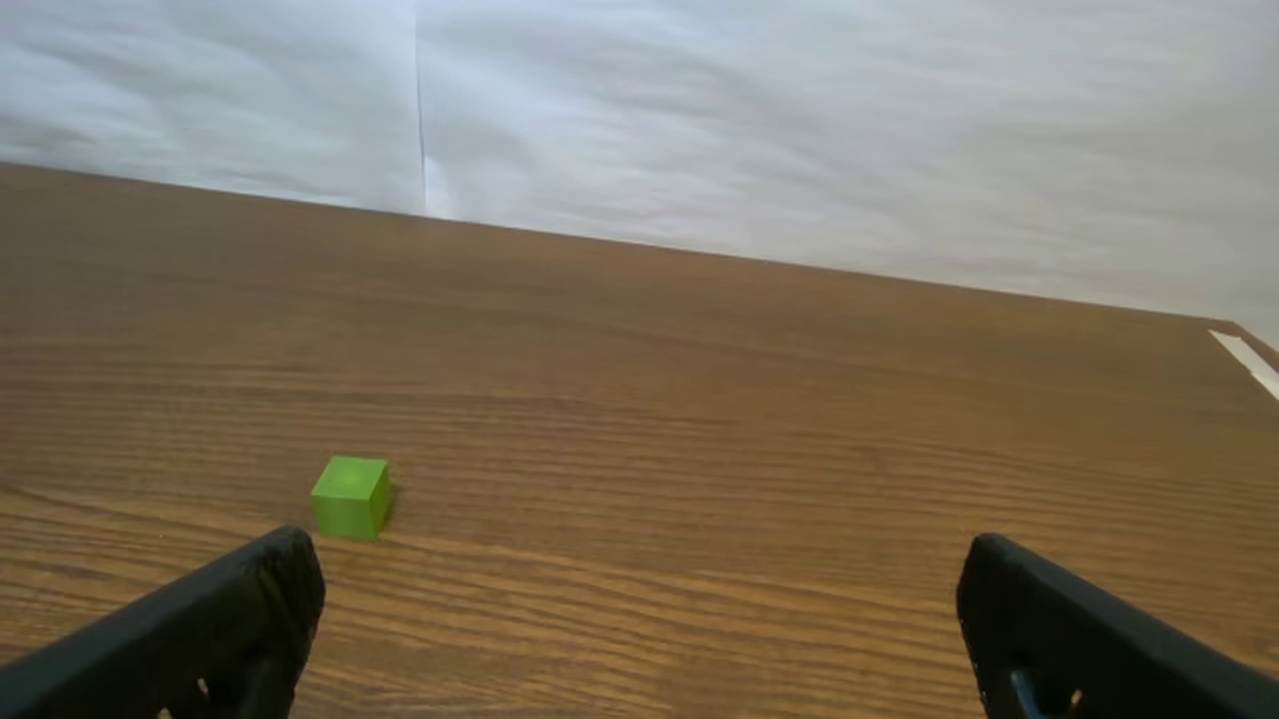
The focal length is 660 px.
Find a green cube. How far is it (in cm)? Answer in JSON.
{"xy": [352, 488], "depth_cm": 30.2}
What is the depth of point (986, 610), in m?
0.091
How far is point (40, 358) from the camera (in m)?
0.393
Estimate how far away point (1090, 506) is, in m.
0.379
